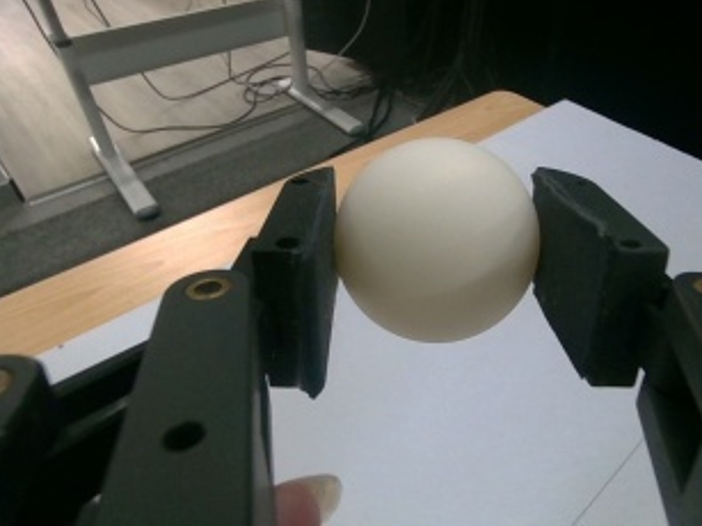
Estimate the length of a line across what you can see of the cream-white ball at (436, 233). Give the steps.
Physical size ≈ 4.5 cm
Edges: (436, 138), (436, 341)
Size in the image = 341 - 138 = 203 px
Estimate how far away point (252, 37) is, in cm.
178.6
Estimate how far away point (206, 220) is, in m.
0.47
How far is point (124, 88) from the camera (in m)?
2.08
